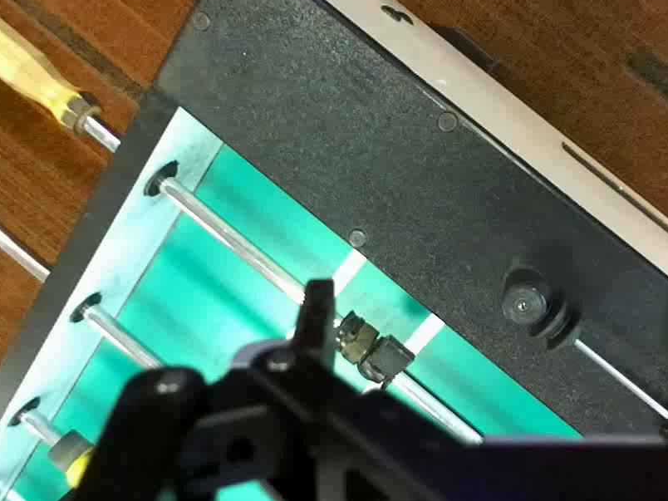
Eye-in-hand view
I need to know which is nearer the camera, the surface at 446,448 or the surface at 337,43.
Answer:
The surface at 446,448.
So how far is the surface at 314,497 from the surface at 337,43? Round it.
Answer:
Approximately 32 cm.
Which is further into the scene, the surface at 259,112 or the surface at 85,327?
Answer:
The surface at 85,327.
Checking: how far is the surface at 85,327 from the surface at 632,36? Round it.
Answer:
Approximately 104 cm.
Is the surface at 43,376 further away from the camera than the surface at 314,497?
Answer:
Yes.
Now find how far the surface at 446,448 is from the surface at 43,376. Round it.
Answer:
Approximately 59 cm.
